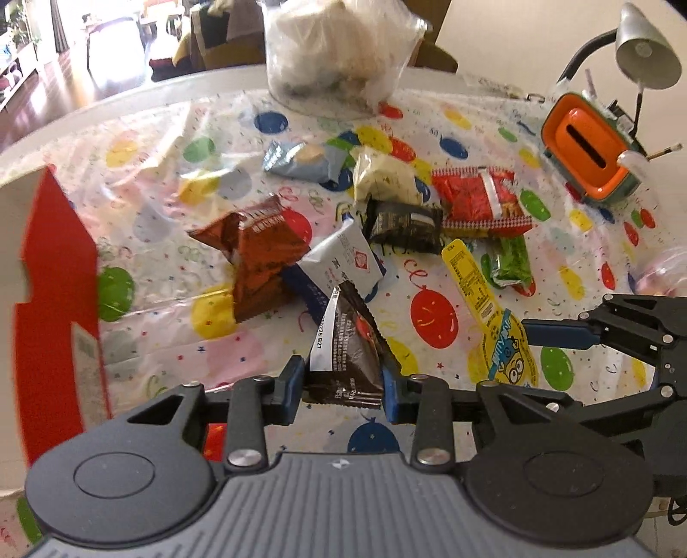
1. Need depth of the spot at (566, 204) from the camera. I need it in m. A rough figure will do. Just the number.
0.40
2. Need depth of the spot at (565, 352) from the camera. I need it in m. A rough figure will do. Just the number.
0.27
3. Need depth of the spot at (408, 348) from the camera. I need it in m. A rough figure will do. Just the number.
0.25
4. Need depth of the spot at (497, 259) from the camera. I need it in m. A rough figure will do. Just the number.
0.29
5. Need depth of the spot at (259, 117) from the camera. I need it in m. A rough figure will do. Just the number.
0.36
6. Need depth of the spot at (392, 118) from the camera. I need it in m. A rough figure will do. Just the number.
0.41
